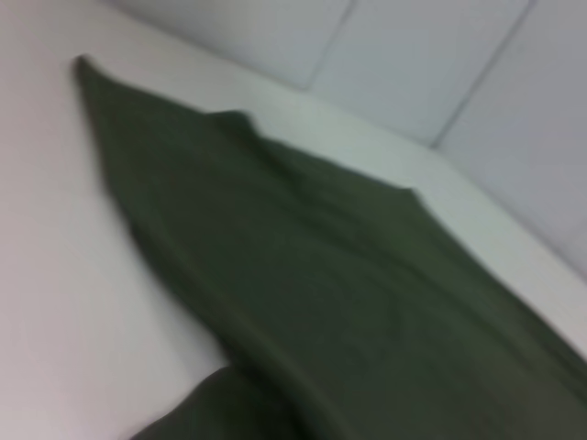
Please tell me the depth of the point at (469, 120) as seen from the camera. Answer in cm.
126.3 cm
the depth at the point at (564, 266) (cm)?
98.3 cm
Give an estimate of the distance between the point at (50, 207) and the point at (83, 301). Answer in cm.
8.4 cm
Checking: how far is the point at (441, 225) from the point at (289, 389) (cm)?
51.5 cm
How far are the point at (142, 398) and the point at (469, 120) from each other (cm)?
114.9 cm
depth of the point at (441, 225)
Answer in cm.
77.9 cm
The point at (142, 398) or the point at (50, 207), which one's closer?
The point at (142, 398)
